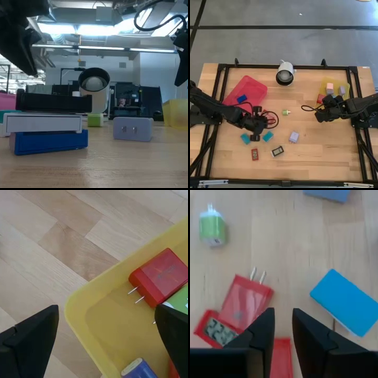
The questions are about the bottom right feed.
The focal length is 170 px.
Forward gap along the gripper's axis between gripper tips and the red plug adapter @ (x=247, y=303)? 72 millimeters
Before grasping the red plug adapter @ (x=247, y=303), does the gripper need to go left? yes
